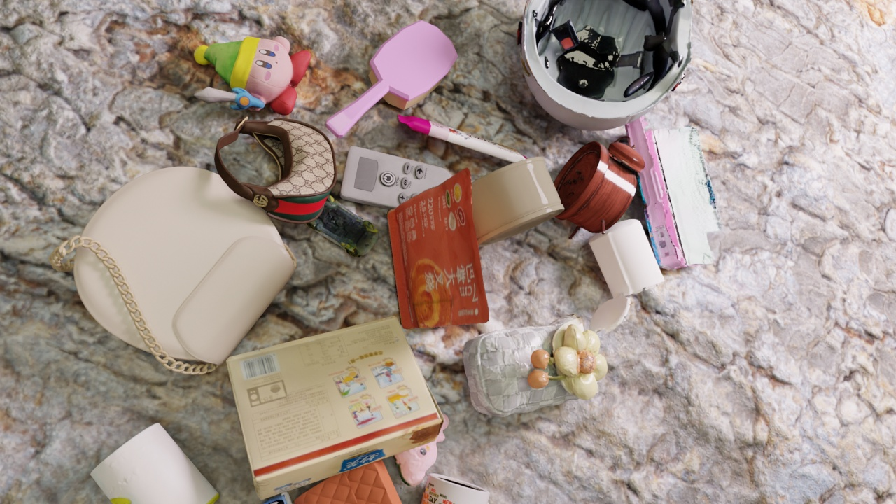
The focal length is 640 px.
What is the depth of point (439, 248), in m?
0.708
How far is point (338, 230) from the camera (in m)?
0.811
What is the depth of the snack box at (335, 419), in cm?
73.1
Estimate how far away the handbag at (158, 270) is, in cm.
73.4
